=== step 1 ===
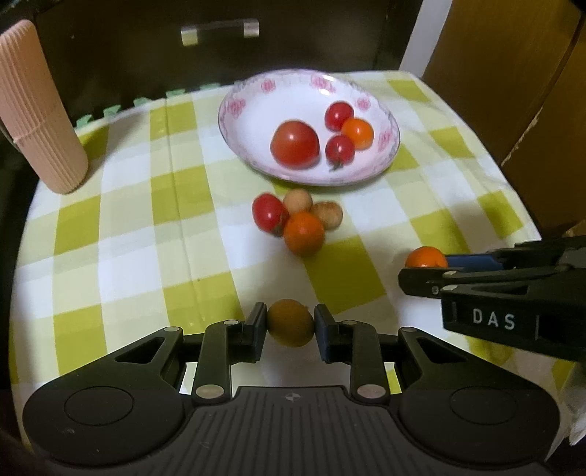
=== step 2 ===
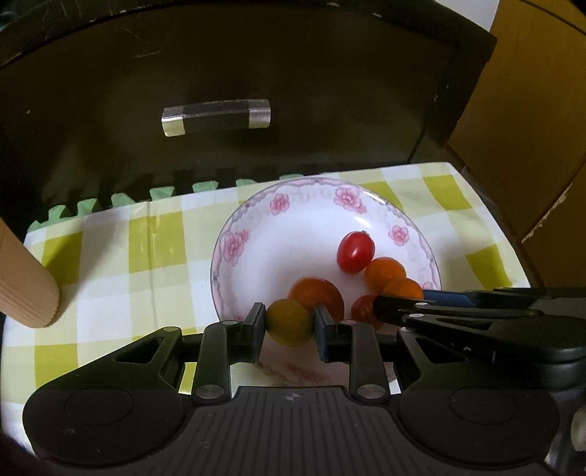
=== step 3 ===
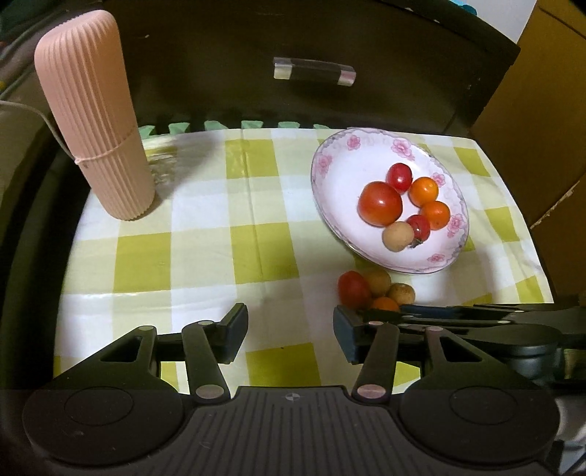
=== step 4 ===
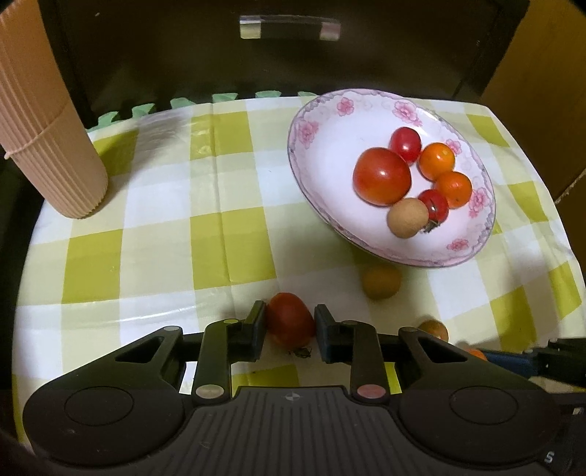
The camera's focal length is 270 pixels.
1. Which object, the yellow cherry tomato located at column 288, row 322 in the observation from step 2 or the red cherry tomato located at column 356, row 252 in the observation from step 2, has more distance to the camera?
red cherry tomato
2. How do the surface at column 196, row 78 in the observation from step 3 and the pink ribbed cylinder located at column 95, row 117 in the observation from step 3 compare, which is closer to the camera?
pink ribbed cylinder located at column 95, row 117 in the observation from step 3
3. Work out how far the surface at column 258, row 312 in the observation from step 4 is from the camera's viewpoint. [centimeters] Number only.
13.2
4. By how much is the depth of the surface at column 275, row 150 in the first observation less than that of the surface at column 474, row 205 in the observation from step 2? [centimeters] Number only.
7.4
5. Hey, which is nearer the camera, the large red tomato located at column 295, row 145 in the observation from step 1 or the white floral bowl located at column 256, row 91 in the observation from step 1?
large red tomato
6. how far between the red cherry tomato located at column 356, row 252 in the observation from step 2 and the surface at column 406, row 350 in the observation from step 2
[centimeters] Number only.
13.9
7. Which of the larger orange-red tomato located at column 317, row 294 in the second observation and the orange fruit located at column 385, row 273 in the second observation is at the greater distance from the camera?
orange fruit
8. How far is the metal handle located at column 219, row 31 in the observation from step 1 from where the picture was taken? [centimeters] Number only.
23.4
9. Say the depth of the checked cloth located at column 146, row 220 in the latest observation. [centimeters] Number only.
19.0
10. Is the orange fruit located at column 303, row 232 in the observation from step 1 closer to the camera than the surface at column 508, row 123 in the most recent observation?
yes
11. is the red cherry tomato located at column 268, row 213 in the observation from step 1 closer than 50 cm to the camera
yes
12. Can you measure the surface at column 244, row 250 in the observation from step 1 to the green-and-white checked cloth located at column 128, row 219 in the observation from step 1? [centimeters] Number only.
11.3
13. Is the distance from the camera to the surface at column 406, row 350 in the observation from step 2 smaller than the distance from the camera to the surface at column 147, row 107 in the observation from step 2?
yes
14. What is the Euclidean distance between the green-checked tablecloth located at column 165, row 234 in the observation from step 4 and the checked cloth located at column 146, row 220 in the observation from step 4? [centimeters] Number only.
2.2
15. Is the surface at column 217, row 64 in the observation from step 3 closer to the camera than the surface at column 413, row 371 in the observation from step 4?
no
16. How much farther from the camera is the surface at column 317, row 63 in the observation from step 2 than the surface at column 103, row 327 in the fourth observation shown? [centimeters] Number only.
4.1
